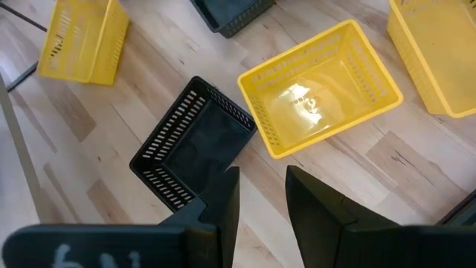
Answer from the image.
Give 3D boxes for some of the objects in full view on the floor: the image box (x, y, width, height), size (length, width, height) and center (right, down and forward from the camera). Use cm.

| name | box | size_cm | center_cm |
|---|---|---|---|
| yellow plastic basket | [238, 20, 165, 139] | [15.4, 11.7, 5.2] | [9.4, -5.0, 30.6] |

